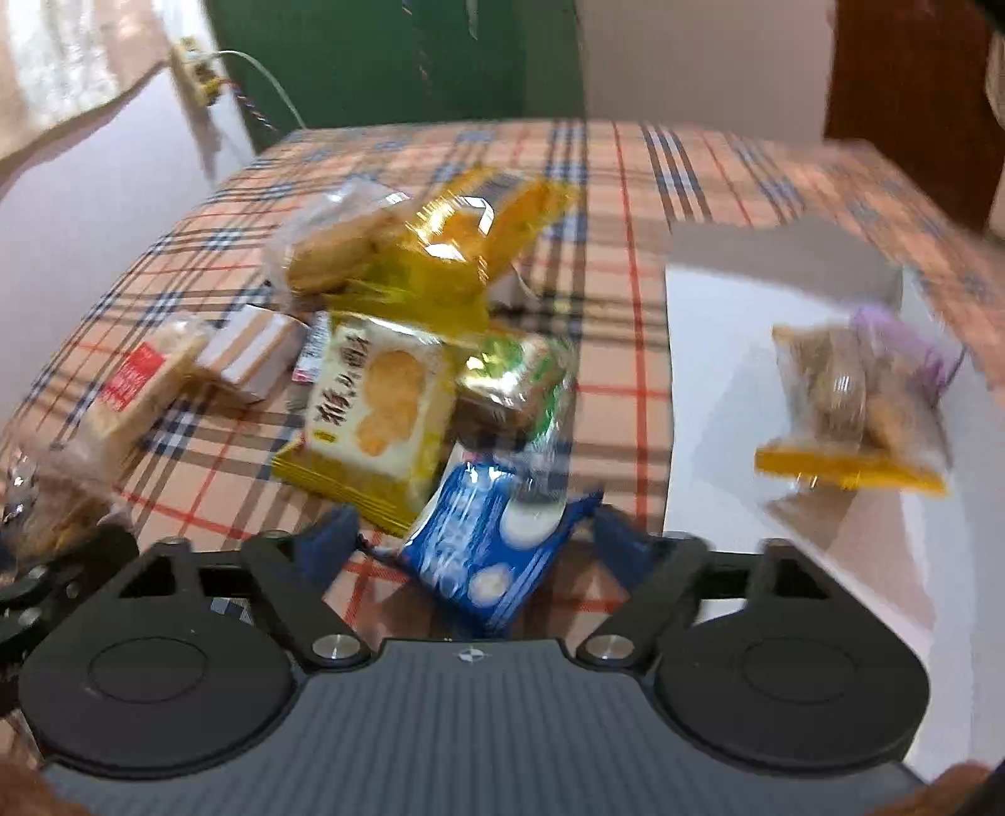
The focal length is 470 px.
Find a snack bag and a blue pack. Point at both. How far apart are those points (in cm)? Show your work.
Snack bag: at (382, 398), depth: about 17.0 cm
Blue pack: at (483, 542), depth: about 13.0 cm
Offset across the image: about 5.5 cm
Depth offset = 17.0 - 13.0 = 4.0 cm
Total distance = sqrt(offset across the image^2 + depth offset^2) = sqrt(5.5^2 + 4.0^2) = 6.8 cm
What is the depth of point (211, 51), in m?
0.613
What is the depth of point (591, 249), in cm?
27.5
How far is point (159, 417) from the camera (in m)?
0.229
